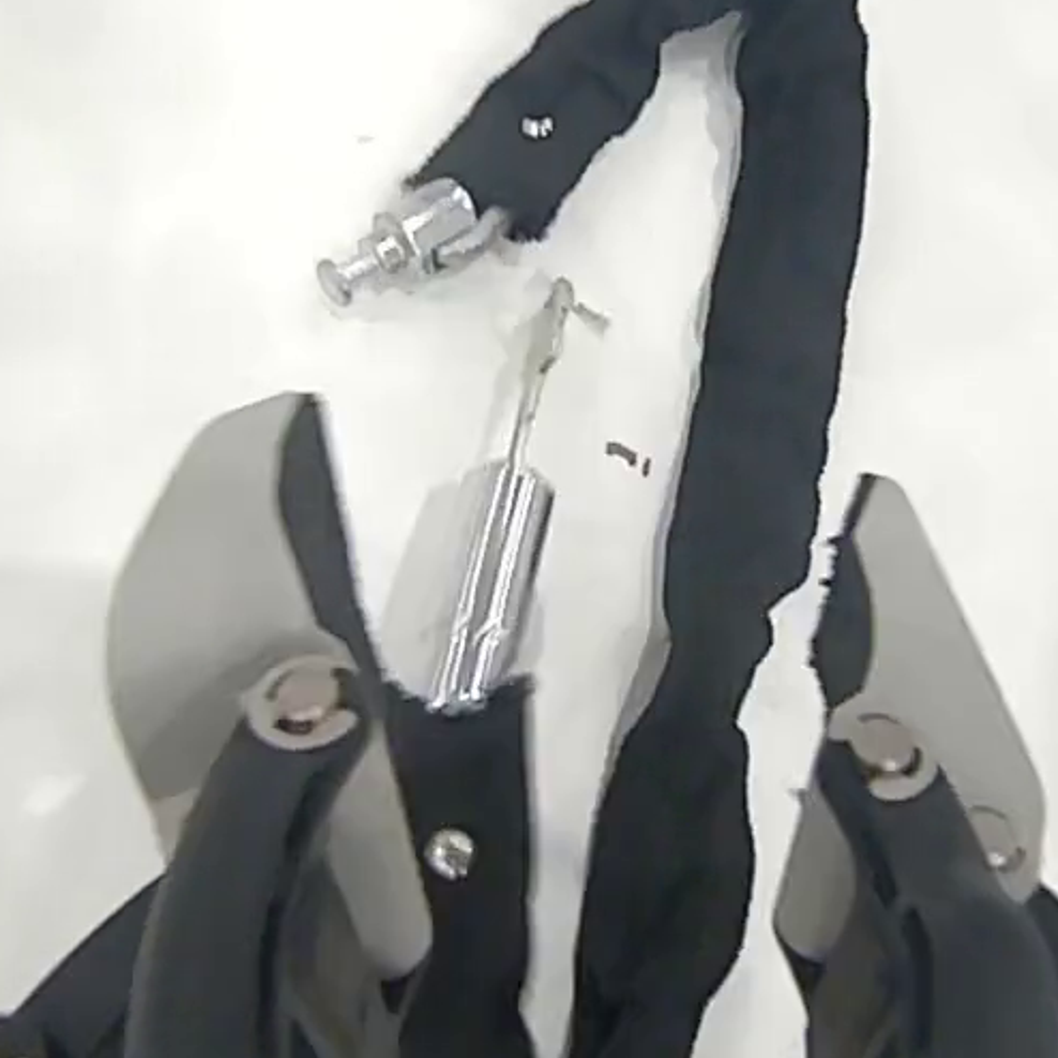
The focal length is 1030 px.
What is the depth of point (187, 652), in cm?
8.6
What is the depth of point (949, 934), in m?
0.073
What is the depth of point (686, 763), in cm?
21.6
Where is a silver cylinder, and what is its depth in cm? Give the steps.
Position in the image: (497, 570)
Opposite edges: (468, 711), (516, 462)
Apparent span = sqrt((516 - 468)**2 + (711 - 462)**2) = 254 px
True span ~ 5.2 cm
Depth = focal length * true span / apparent span = 1030 * 5.2 / 254 = 21.1 cm
